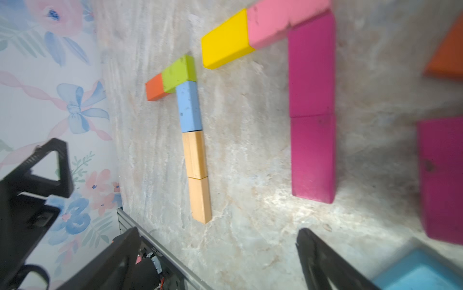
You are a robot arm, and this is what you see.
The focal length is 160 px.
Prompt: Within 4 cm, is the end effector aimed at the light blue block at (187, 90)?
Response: nope

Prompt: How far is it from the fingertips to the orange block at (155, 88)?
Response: About 24.5 cm from the orange block at (155, 88).

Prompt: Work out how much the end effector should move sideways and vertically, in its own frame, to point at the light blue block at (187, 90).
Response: The alignment correction needed for the light blue block at (187, 90) in the gripper's frame is 4.7 cm to the left and 5.3 cm up.

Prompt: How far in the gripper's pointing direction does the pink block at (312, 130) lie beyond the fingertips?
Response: Something like 5.0 cm.

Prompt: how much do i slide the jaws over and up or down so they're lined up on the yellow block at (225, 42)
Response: Correction is 0.3 cm to the right and 10.1 cm up.

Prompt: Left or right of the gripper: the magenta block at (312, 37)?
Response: Pretty sure it's right.

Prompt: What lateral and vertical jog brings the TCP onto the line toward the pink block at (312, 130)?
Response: Move 6.7 cm to the right and 4.3 cm up.

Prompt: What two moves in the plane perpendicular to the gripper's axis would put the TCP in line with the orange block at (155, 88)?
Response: The alignment correction needed for the orange block at (155, 88) in the gripper's frame is 11.1 cm to the left and 4.7 cm up.

